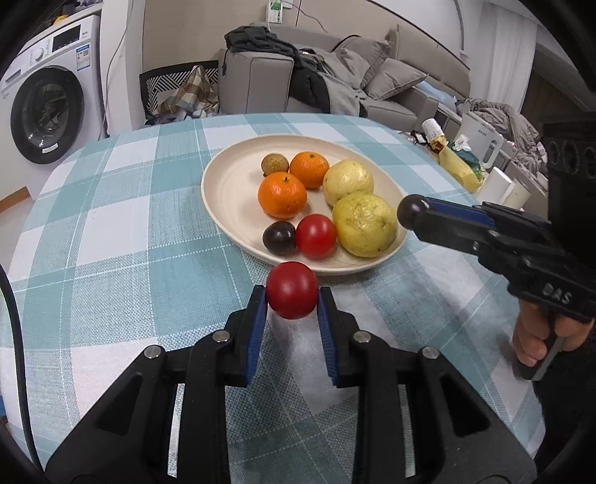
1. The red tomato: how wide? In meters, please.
0.028
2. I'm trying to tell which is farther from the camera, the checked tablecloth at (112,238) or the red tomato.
checked tablecloth
